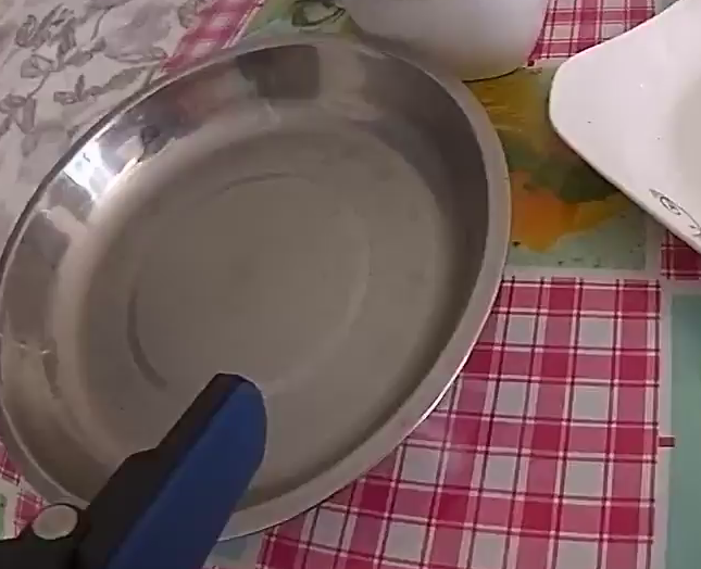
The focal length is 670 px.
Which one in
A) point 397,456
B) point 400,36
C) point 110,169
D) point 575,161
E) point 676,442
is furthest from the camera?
point 110,169

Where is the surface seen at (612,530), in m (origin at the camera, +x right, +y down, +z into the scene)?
(0.073, 0.076, 0.179)

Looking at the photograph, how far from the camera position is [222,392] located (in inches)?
4.17

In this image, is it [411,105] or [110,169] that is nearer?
[411,105]

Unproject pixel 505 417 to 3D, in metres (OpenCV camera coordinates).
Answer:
(0.049, 0.044, 0.211)

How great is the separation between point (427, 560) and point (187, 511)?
123 mm

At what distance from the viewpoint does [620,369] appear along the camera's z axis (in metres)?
0.206

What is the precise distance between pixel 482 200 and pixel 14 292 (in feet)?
0.697

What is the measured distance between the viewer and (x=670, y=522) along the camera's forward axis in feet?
0.569

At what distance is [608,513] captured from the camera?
182 mm

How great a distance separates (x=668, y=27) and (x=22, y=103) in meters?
0.422

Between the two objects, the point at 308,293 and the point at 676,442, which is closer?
the point at 676,442

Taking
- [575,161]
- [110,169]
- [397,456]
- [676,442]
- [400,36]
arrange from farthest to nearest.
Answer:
1. [110,169]
2. [400,36]
3. [575,161]
4. [397,456]
5. [676,442]

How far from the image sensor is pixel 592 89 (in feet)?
0.787

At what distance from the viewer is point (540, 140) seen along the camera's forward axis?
0.270 metres

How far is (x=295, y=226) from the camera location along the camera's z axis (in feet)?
0.936

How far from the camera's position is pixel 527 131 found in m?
0.275

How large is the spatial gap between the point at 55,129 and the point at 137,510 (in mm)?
374

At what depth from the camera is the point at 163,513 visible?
0.280 ft

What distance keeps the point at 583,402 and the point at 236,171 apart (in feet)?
0.636

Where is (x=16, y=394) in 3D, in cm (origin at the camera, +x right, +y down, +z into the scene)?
(-14.0, 4.8, 24.9)

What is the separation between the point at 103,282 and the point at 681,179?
0.845ft
